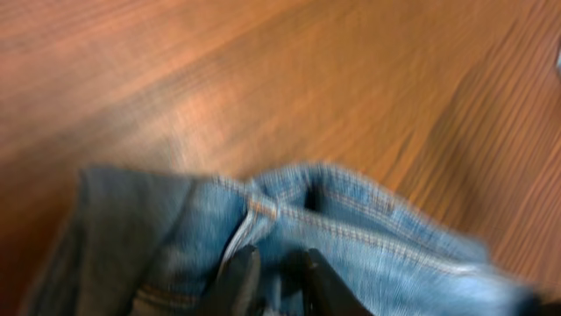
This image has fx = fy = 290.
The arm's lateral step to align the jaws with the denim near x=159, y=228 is 44 millimeters to the left.
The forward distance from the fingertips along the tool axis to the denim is 12 millimeters.
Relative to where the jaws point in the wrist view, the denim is 3 millimeters up.
